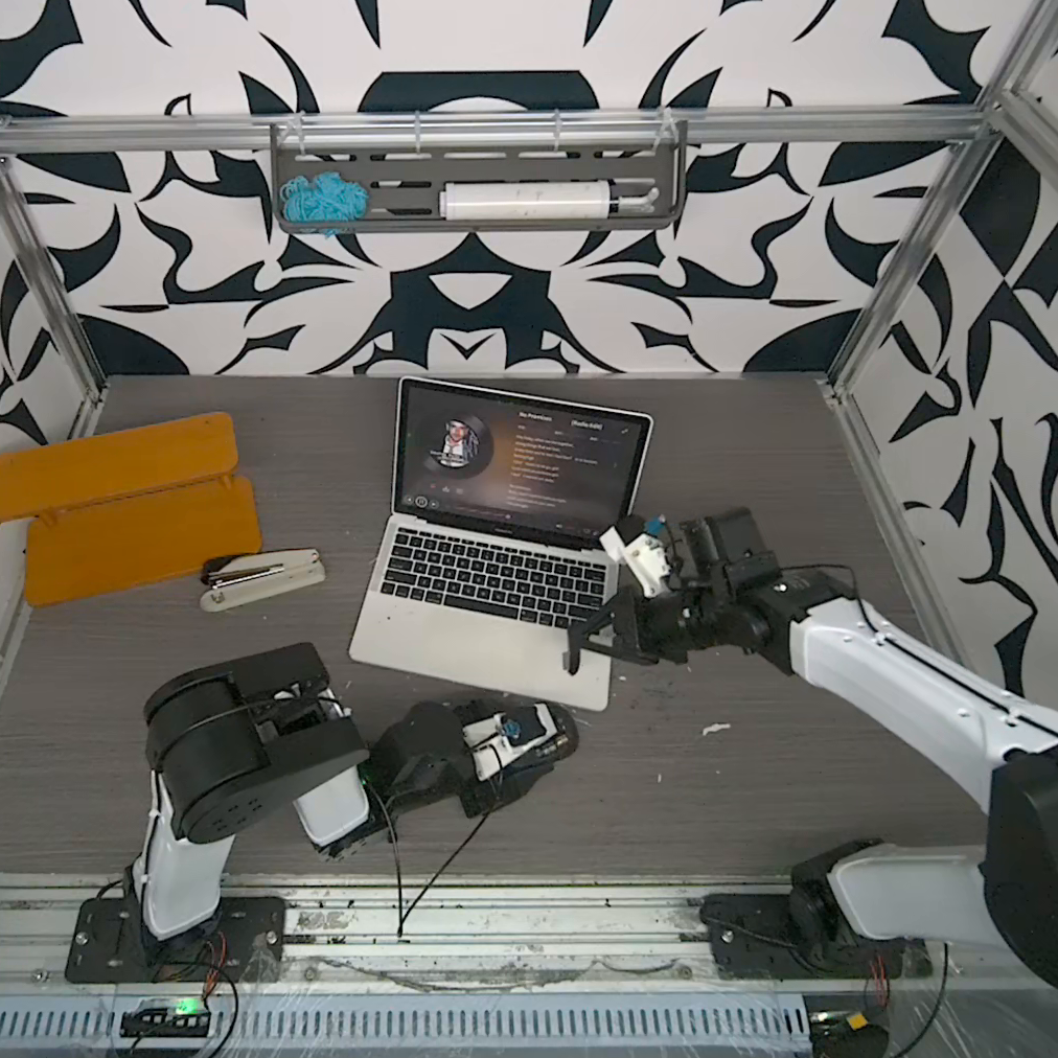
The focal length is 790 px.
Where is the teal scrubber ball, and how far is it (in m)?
(326, 200), 0.920 m
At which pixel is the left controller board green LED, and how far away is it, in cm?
(171, 1017), 73.3 cm
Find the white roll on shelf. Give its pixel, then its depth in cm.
(461, 200), 90.7 cm
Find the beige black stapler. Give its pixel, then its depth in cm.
(231, 579), 97.7 cm
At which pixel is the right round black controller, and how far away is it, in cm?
(831, 1035), 72.3 cm
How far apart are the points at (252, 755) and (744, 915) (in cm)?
54.9
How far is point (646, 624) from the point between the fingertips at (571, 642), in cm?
10.2
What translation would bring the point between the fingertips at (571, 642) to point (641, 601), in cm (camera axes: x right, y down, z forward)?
5.4, -5.5, -6.9
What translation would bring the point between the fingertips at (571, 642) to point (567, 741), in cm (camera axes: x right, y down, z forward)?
0.0, 11.2, 2.4
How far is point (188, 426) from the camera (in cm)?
98.3
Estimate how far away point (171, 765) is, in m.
0.497
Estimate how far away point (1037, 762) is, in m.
0.439
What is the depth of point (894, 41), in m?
0.882
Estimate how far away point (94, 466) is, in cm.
93.2
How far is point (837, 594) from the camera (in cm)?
61.9
